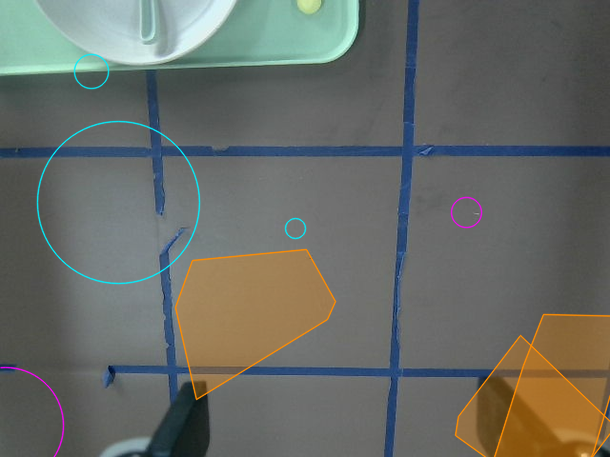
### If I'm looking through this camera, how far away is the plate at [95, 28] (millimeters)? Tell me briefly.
About 400 millimetres.

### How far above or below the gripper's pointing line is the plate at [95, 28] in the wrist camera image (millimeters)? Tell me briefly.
Should be 214 millimetres up.

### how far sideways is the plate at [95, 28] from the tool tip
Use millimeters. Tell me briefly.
206 millimetres left.

